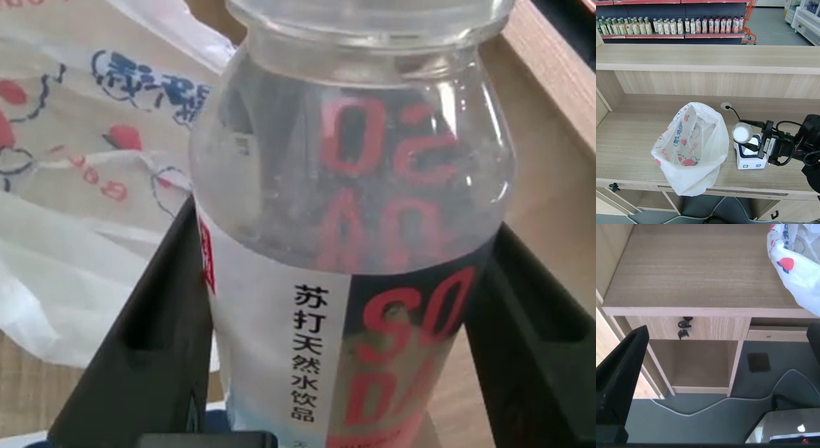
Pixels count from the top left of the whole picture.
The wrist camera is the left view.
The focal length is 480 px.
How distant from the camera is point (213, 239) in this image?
3.37 inches

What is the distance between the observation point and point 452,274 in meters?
0.082

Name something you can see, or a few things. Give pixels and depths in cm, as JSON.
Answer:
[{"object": "bottle", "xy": [355, 183], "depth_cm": 7.3}]

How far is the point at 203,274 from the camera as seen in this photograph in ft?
0.331

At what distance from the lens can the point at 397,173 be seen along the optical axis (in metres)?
0.073

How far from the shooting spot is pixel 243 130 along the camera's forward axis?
7.8 centimetres

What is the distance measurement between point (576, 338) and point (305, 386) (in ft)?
0.164

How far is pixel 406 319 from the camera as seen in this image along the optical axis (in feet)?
0.278

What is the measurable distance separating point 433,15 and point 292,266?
4.2 centimetres

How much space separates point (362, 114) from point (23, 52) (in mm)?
290

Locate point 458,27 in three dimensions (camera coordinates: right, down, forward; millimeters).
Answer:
(22, -27, 67)

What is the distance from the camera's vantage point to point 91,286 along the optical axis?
9.81 inches

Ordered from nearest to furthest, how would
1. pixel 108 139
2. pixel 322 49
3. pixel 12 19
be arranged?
1. pixel 322 49
2. pixel 12 19
3. pixel 108 139

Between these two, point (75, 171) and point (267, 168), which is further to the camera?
point (75, 171)

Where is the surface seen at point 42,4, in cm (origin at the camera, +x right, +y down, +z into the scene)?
(-15.6, -13.4, 28.8)

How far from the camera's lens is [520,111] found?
14.10 inches

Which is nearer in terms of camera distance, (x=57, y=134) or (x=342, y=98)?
(x=342, y=98)
